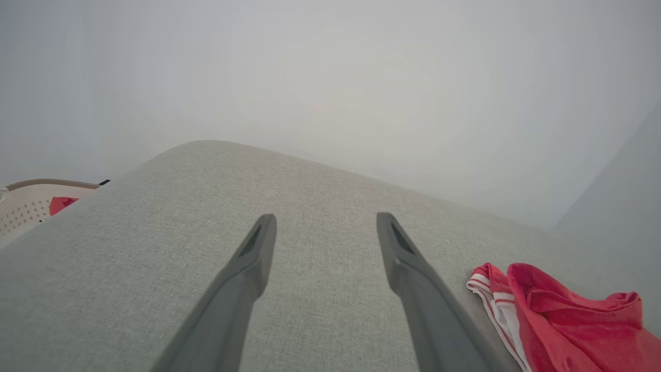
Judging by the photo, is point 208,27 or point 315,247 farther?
point 208,27

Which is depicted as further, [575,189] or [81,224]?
[575,189]

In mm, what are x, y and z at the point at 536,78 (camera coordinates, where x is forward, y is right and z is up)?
(558, 471, 229)

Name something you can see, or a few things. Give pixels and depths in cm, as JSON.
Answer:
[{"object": "garment", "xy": [568, 320], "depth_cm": 22.0}]

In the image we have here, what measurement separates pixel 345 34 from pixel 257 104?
0.867 ft

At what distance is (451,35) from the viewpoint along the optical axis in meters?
0.531

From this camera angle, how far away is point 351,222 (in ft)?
1.060

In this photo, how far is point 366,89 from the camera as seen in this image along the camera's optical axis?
0.601 metres

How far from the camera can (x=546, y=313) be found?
8.88 inches

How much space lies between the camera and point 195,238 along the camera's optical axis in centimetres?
25.5

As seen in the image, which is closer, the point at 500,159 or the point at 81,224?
the point at 81,224

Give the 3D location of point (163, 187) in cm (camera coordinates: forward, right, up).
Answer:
(31.7, -20.9, -1.1)

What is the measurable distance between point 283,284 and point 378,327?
92 millimetres

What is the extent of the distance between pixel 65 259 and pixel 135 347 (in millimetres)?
110

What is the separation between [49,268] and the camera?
0.198m

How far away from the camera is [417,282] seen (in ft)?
0.229

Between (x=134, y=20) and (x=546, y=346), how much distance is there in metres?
0.876

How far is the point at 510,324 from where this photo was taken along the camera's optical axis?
0.229m
